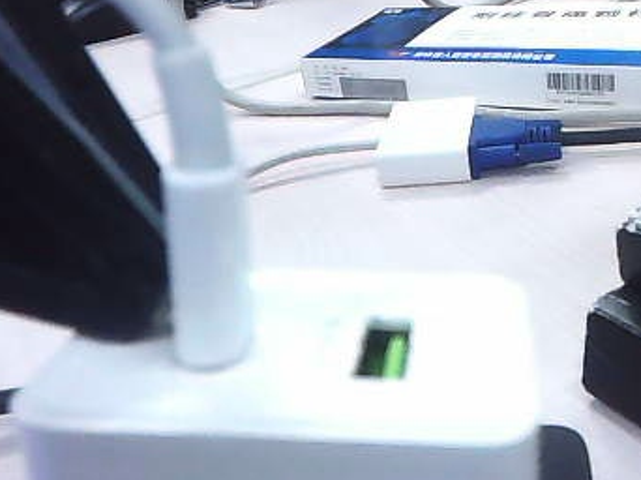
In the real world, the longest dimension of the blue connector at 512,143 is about four centimetres.
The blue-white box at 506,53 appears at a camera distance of forty-two centimetres.
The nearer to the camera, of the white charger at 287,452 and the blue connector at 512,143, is the white charger.
